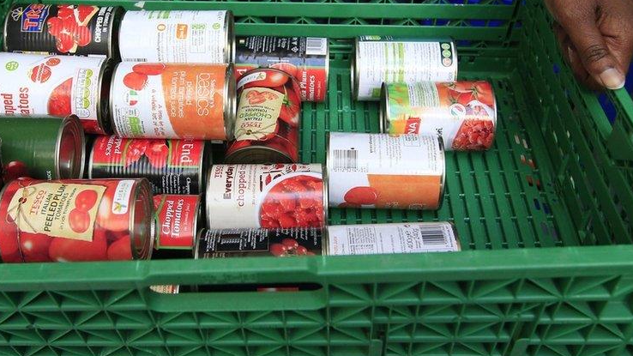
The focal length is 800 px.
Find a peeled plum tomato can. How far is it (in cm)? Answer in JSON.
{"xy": [74, 220], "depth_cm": 56.1}
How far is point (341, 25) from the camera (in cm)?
80.5
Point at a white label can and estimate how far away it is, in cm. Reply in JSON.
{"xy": [177, 37], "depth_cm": 73.5}
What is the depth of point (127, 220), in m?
0.564
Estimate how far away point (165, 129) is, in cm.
67.8
